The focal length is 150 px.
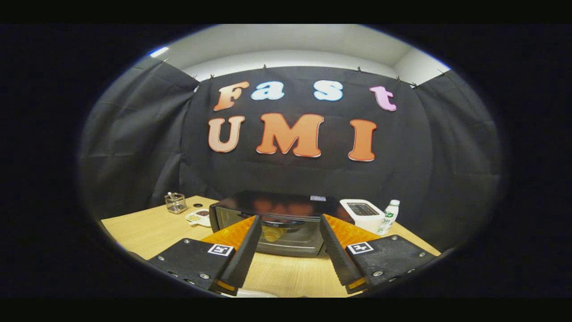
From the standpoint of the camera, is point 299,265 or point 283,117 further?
point 283,117

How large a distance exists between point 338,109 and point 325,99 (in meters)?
0.117

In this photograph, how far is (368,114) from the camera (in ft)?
2.603

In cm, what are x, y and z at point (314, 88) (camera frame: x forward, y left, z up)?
(83.6, -16.5, 59.5)

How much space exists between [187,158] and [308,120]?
1.025 m

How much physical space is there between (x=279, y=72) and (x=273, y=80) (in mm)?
98

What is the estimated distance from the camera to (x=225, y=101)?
0.945 m

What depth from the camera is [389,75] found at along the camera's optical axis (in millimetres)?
761

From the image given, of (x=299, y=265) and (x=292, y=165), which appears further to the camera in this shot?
(x=292, y=165)

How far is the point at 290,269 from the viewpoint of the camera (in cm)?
30.3

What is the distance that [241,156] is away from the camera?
3.089 ft

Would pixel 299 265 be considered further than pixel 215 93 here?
No

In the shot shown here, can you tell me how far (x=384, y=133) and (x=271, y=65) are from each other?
1.043 metres

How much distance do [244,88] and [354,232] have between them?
1163 millimetres

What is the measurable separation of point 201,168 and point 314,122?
0.925 metres

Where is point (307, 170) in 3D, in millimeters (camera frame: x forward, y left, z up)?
(877, -104, -26)

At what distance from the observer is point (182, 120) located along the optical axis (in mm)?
964

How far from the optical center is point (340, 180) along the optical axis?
848 millimetres

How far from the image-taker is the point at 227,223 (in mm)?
356

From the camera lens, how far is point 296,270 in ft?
0.986

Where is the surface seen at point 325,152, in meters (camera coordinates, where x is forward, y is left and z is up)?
(0.854, -0.210, 0.100)
